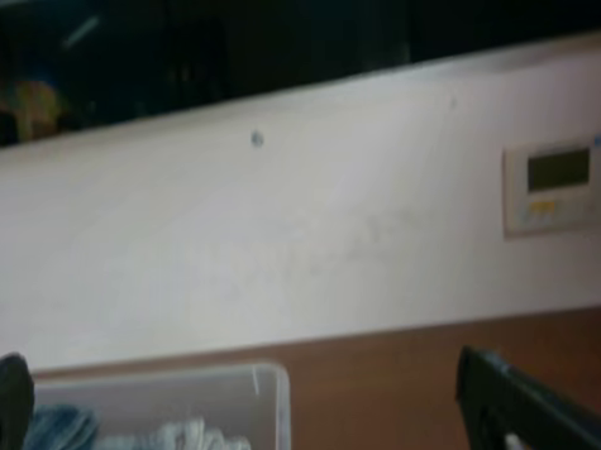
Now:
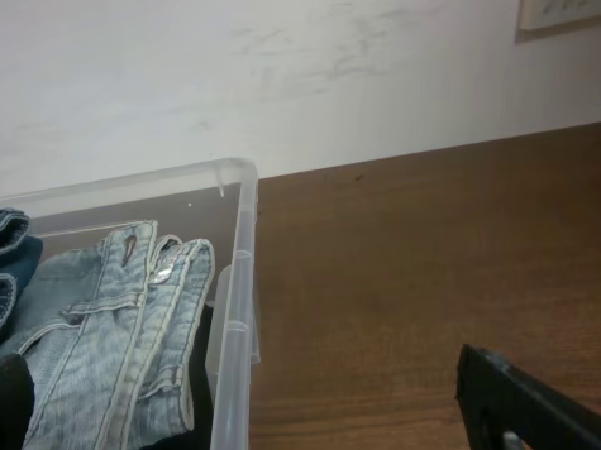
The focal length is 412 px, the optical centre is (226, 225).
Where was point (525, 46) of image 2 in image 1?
[514, 242]
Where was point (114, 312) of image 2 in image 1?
out of view
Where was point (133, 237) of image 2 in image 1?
[183, 436]
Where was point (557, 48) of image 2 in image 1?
[541, 245]
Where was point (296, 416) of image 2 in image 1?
out of view
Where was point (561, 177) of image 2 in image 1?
[561, 367]
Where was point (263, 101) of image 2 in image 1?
[288, 275]
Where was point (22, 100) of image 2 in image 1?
[78, 263]
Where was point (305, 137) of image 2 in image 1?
[324, 306]
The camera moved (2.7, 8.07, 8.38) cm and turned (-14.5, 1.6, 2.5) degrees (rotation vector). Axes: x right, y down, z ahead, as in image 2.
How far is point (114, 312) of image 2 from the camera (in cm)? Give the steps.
Same point in image 1: out of view, so can't triangulate
Depth by eye ≈ 25.1 cm
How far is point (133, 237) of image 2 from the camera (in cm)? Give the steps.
Same point in image 1: (183, 436)
Lens distortion: small
With the camera's turn undone = (183, 436) rotated by (14.5, -1.6, -2.5) degrees = (182, 319)
Parallax in y = 319 - 237 = 82 px
Pixels from centre = 319 - 225 = 94 px
Depth = (focal length * move down - pixels from centre * move ahead) / parallax = (412 * 8.07 - 94 * 8.38) / 82 = (3324.84 - 787.72) / 82 = 2537.12 / 82 = 30.9 cm
